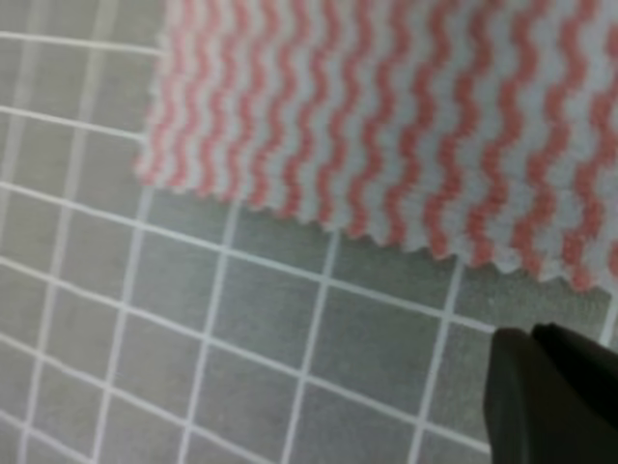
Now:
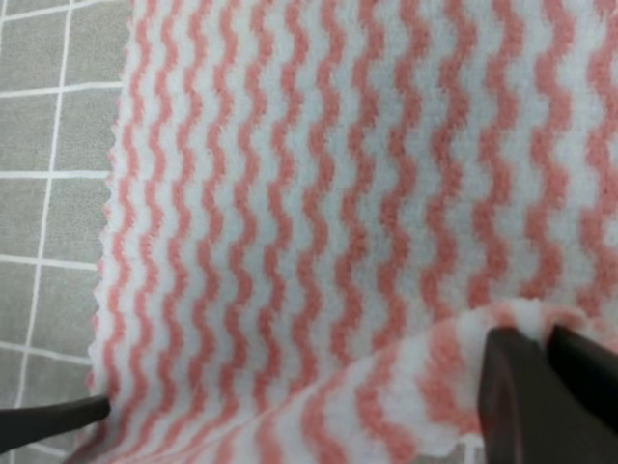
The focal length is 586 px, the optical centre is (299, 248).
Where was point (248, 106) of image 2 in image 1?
out of view
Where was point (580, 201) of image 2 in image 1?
out of view
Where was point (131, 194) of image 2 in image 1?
out of view
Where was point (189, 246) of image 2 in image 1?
out of view
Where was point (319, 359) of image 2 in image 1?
[371, 31]
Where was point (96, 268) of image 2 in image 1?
out of view
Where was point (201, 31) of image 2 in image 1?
out of view
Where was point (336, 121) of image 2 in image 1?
out of view
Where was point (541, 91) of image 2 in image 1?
out of view
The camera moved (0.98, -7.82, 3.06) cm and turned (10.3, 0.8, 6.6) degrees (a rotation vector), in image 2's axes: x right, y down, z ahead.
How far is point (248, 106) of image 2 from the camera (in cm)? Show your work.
Same point in image 1: out of view, so can't triangulate
Estimated depth ≈ 21.7 cm
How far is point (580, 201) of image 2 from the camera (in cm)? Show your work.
Same point in image 1: out of view, so can't triangulate
Estimated depth ≈ 16.5 cm
